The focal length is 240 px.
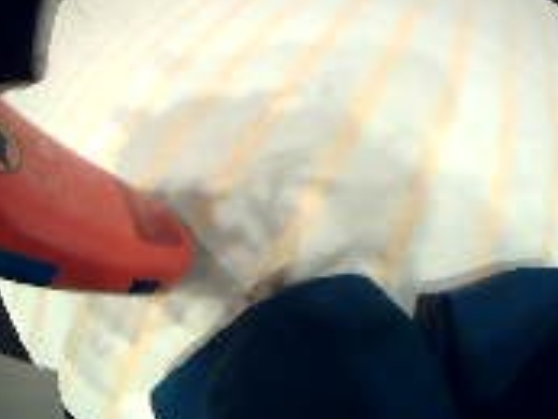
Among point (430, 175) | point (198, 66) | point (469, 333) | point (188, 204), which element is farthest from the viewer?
point (198, 66)

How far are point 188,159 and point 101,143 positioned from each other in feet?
0.390

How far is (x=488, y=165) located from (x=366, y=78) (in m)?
0.128

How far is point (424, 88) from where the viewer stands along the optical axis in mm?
174

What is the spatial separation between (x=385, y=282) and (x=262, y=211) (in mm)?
94

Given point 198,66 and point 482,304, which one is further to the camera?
point 198,66

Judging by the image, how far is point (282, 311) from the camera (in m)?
0.119

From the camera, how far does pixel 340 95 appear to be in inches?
7.28

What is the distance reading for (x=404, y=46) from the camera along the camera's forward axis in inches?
7.46

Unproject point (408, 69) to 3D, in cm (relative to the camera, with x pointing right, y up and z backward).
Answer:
(11.6, 12.7, -18.2)

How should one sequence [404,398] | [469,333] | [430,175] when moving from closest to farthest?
[404,398] → [469,333] → [430,175]

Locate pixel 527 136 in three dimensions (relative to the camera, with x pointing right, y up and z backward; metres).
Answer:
(0.224, 0.060, -0.146)

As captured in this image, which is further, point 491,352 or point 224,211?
point 224,211

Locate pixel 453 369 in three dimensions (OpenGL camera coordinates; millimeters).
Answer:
(87, -88, -96)

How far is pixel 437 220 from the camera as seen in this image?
0.148m

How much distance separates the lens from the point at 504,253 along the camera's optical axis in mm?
132

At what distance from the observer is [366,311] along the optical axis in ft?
0.359

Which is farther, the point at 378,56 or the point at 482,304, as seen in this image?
the point at 378,56

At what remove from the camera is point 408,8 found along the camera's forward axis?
205mm

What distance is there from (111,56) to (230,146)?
264 mm

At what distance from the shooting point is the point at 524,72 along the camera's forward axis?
6.34 inches

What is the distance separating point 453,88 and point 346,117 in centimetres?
10.9

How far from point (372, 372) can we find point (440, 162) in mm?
151
